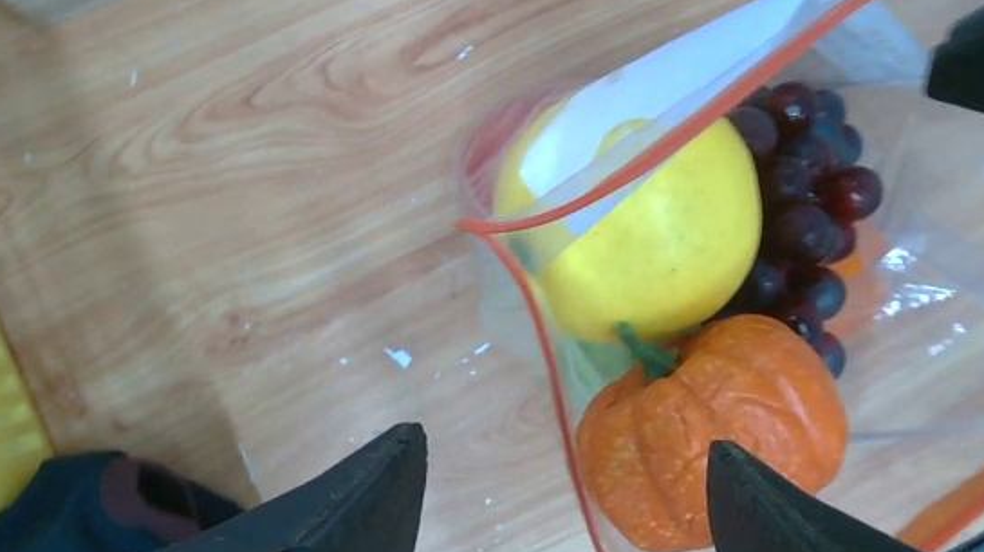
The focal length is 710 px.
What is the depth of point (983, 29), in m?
0.141
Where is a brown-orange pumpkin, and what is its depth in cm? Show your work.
Pixel: (746, 383)
Endpoints: (578, 456), (843, 410)
Apparent size = sqrt((843 - 578)^2 + (456 - 410)^2) = 269 px
Physical size: about 7.3 cm
Distance from the camera = focal length * physical size / apparent size = 710 * 7.3 / 269 = 19.3 cm
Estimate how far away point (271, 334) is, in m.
0.355
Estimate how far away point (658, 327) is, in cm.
20.6
